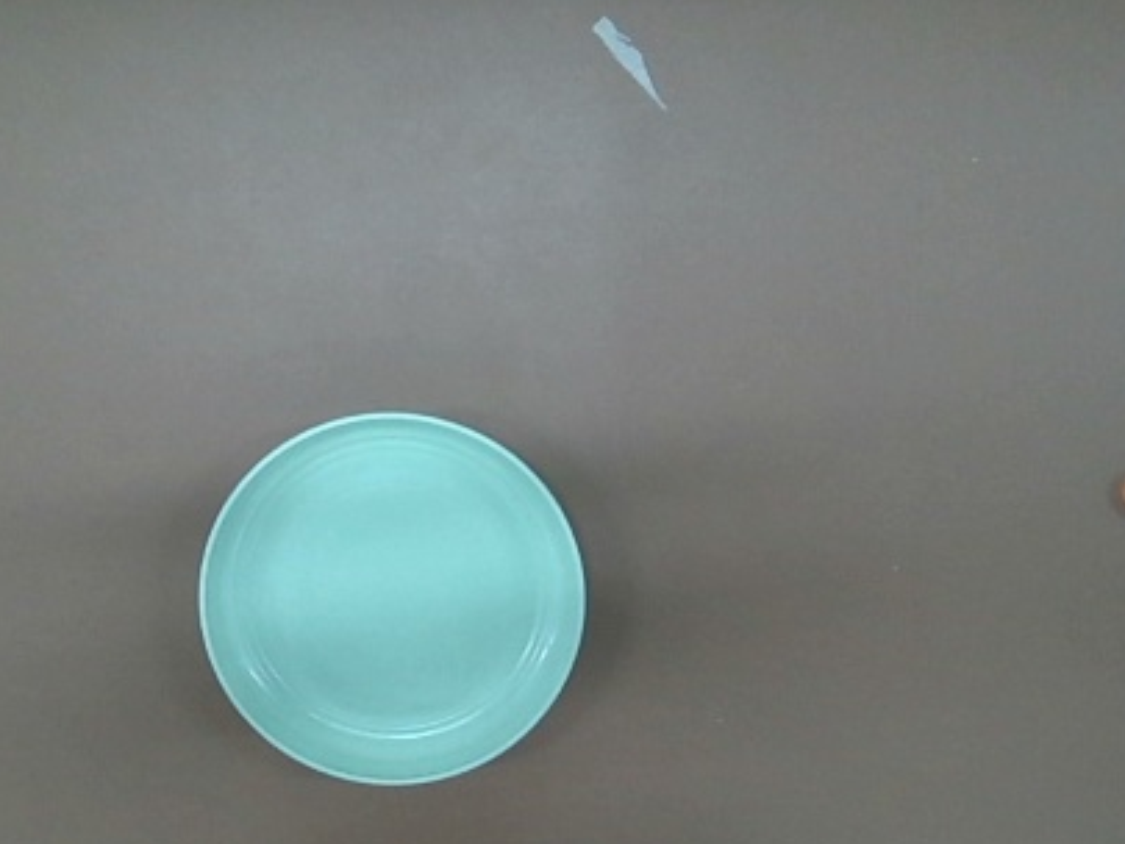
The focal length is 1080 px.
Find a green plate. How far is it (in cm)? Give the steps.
Pixel: (390, 567)
Endpoints: (259, 465), (526, 732)
Size in pixels = √((526 − 259)² + (732 − 465)²) = 378 px
Real size ≈ 19.7 cm
Depth = focal length × real size ÷ size in pixels = 1080 × 19.7 ÷ 378 = 56.3 cm
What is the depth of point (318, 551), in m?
0.569
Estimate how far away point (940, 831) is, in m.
0.600
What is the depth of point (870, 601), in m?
0.579
